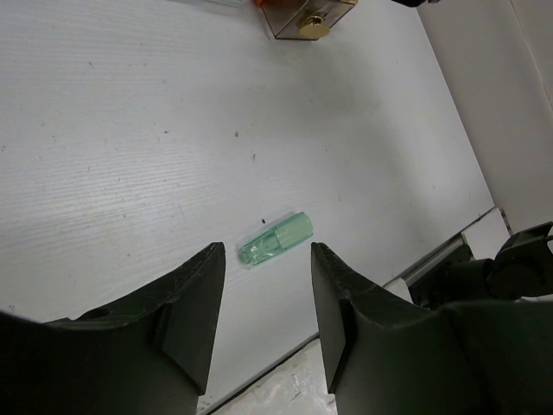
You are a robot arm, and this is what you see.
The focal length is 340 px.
Q: With the gripper held fixed, is a leftward move what the small green translucent tube needs to line up with it? Answer yes or no.
A: Yes.
Q: To line up with the brass knob, should the gripper sidestep left or right?
A: right
Q: Which way in the image, up or down, should the robot move the small green translucent tube to put it at the brass knob?
A: up
